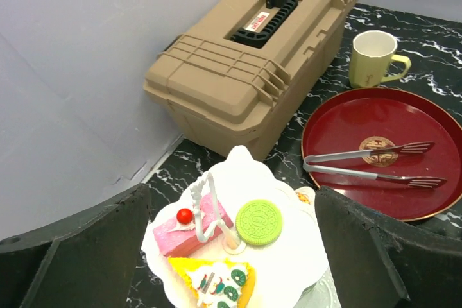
What's the spacing between the jaw tips and the green round cookie located at (258, 218) in cm? Number only. 11.9
left shift needed to align gripper with the pink cake located at (178, 242)? (yes/no) yes
Along the gripper's forward direction, how far do the fingertips have left to the pink cake located at (178, 242) in cm? Number only. 1.2
